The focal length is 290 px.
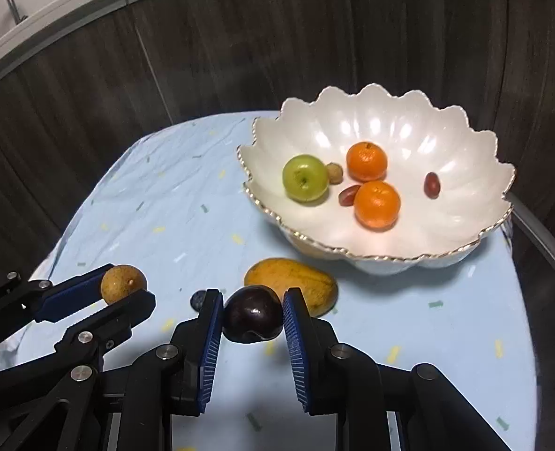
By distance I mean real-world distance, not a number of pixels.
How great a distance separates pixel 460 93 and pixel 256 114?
35.1 cm

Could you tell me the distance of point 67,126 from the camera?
45.4cm

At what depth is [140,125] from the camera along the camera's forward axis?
1.727 feet

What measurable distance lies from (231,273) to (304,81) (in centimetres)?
49.9

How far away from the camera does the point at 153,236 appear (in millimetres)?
315

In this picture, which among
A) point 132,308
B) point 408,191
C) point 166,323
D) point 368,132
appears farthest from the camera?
point 368,132

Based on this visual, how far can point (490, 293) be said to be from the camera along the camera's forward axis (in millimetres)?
202

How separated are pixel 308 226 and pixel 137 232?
0.669 feet

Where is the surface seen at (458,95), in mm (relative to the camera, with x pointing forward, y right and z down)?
(361, 294, -202)

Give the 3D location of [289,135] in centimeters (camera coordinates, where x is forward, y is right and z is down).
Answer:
(34.9, 1.7, -11.2)

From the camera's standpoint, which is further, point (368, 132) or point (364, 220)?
point (368, 132)

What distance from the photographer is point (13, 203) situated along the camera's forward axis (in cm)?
49.1

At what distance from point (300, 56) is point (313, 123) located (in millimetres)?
290

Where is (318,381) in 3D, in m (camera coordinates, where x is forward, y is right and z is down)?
(0.072, 0.012, 0.043)

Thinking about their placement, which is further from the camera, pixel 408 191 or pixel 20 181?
pixel 20 181

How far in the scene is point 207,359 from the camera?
3.11 inches

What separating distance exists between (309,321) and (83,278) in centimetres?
12.2

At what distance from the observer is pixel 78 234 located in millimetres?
334

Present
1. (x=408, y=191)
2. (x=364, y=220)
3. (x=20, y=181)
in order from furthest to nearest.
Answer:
(x=20, y=181), (x=408, y=191), (x=364, y=220)

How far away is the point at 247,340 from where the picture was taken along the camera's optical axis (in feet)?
0.38

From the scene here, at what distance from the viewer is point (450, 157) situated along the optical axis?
297mm

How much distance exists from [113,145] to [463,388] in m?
0.68

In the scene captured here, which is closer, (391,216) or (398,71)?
(391,216)
